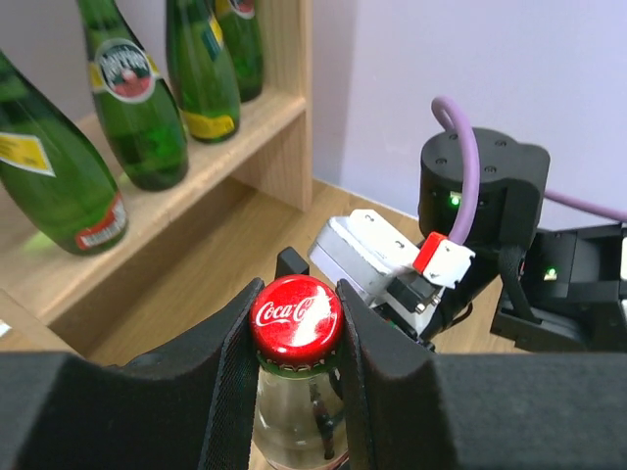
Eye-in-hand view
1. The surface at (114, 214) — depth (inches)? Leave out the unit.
12.4
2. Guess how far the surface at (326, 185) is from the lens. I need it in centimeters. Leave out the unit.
70.1
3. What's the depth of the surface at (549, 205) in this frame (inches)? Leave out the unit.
22.5
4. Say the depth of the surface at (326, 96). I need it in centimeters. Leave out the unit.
64.0
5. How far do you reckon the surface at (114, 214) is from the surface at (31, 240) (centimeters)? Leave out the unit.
9.3
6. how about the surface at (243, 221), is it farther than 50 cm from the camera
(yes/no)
Yes
